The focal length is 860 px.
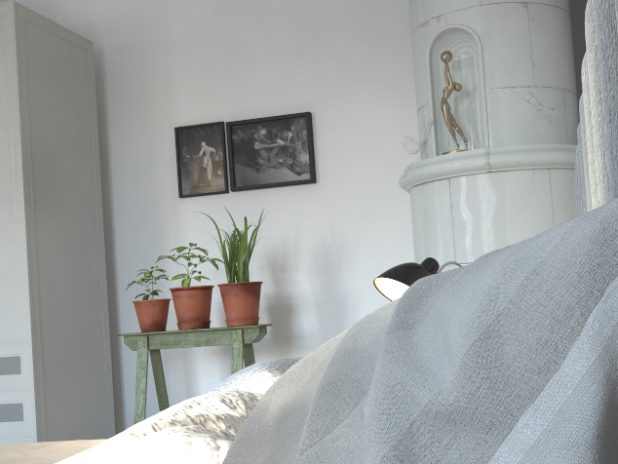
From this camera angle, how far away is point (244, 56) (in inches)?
164

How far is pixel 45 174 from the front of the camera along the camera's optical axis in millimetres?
3772

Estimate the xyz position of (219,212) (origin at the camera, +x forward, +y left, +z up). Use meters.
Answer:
(4.15, 0.42, 0.09)

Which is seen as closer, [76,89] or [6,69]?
[6,69]

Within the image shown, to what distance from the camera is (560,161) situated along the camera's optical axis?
3.00 metres

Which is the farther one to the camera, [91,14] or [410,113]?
[91,14]

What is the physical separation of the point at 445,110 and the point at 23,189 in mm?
1743

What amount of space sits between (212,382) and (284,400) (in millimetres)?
3685

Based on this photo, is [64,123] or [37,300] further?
[64,123]

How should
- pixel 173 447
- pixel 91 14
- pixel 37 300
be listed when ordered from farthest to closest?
pixel 91 14 → pixel 37 300 → pixel 173 447

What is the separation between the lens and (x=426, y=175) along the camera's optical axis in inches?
124

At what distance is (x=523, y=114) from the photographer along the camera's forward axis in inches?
121

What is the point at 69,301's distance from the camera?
3.85 m

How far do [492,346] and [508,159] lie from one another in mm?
2676

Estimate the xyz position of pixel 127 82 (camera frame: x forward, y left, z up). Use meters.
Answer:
(4.34, 0.89, 0.73)

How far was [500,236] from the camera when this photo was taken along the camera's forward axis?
2996 mm

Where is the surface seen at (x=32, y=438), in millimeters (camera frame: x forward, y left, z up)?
(3521, 1111, -832)

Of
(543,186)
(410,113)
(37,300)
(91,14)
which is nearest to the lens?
(543,186)

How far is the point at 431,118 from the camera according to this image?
128 inches

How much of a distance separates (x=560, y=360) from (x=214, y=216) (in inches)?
151

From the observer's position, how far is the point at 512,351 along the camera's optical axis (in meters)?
0.38

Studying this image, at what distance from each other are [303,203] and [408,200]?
0.50 metres

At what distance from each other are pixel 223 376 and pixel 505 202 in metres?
1.74
